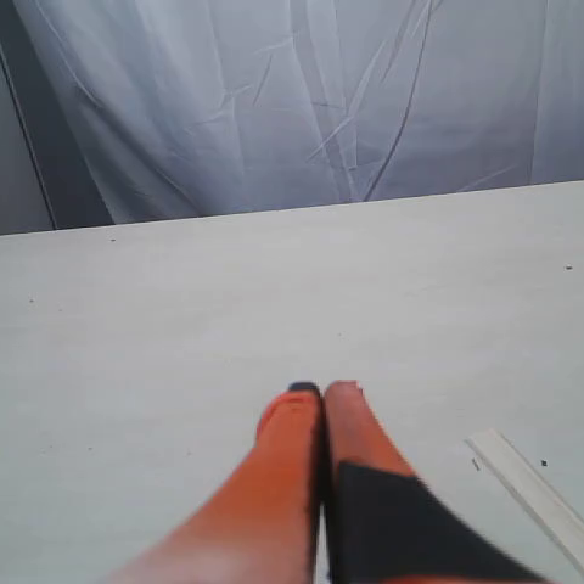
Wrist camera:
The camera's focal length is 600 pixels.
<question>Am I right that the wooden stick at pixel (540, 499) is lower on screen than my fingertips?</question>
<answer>yes</answer>
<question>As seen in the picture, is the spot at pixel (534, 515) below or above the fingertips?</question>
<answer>below</answer>
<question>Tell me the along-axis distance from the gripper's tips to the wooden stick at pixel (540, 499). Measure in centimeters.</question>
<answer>16.4 centimeters</answer>
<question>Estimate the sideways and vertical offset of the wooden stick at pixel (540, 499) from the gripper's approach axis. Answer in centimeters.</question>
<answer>12.0 centimeters to the right, 16.4 centimeters down</answer>
